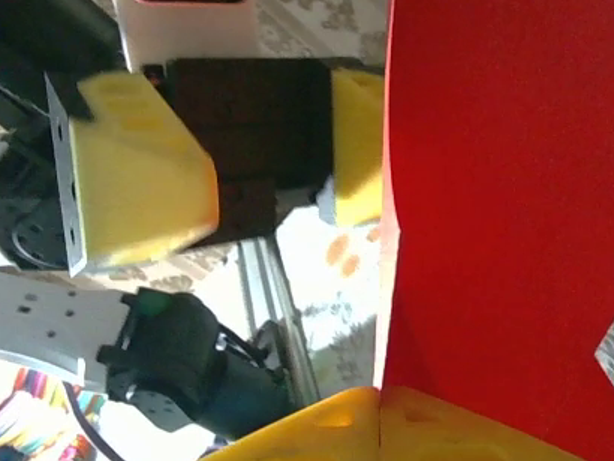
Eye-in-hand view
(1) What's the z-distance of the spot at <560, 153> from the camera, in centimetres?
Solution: 9.3cm
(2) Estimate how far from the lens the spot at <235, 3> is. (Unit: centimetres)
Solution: 20.3cm
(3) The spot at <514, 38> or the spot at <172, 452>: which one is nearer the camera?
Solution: the spot at <514, 38>
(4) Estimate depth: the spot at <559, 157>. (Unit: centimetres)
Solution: 9.3cm
